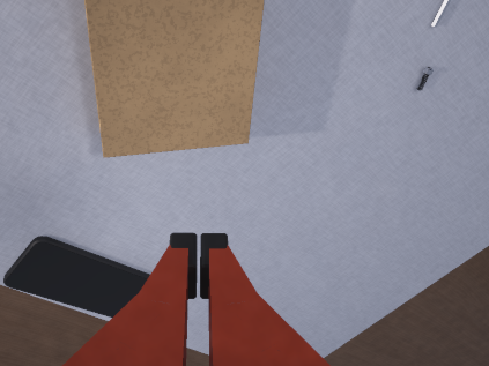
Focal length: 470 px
Input: Please say distance from gripper finger tip until the box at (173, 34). (in mm)
Output: 204 mm.
Input: Left of the end effector or right of it, where's the bolt?
Output: Right.
Input: I need to line up with the phone. How far sideways in mm?
Output: Left: 126 mm.
